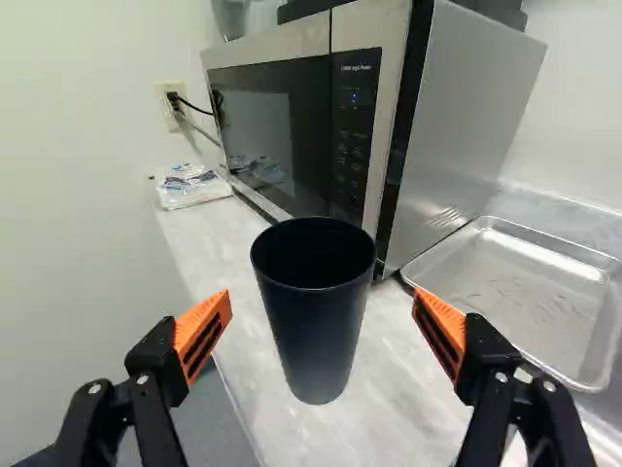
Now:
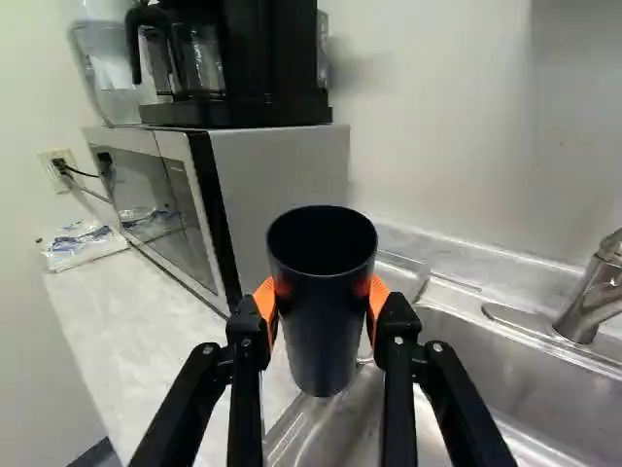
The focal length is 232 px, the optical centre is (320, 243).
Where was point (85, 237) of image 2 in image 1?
[192, 180]
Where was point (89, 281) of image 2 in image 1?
[199, 223]
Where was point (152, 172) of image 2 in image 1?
[298, 88]
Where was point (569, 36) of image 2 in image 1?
out of view
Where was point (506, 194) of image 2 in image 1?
out of view
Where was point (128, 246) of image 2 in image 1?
[232, 194]
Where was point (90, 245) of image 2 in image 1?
[200, 187]
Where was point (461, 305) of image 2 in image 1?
out of view
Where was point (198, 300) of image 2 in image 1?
hidden
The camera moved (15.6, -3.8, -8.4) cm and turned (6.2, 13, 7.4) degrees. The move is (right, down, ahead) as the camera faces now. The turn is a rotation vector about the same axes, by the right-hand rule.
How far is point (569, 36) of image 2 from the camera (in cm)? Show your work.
In image 1: out of view, so can't triangulate
Depth ≈ 33.1 cm
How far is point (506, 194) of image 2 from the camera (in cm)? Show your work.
In image 1: out of view, so can't triangulate
Depth ≈ 45.6 cm
